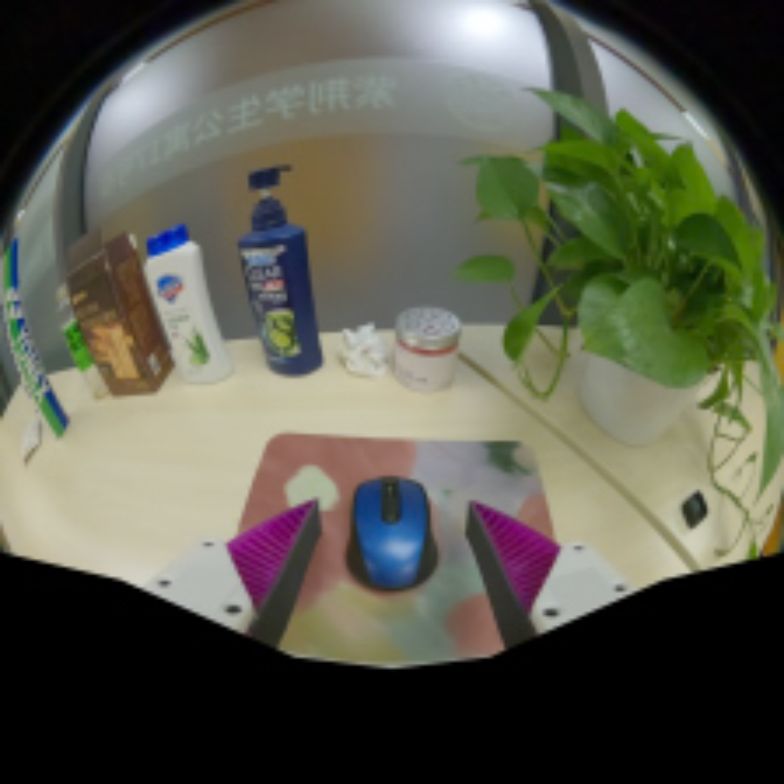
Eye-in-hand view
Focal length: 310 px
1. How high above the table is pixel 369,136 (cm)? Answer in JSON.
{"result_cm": 28.3}
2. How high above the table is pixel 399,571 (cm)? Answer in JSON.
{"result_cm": 3.2}
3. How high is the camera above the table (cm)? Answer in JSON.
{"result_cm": 22.6}
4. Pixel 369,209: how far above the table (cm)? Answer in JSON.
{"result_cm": 16.0}
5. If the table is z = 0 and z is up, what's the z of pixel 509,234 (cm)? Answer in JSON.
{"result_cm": 13.1}
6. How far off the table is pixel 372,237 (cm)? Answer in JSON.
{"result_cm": 11.5}
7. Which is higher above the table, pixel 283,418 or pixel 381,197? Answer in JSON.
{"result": "pixel 381,197"}
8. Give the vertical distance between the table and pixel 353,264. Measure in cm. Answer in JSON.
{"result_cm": 6.9}
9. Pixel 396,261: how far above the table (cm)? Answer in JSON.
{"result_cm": 7.2}
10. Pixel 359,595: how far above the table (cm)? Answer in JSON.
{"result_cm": 0.0}
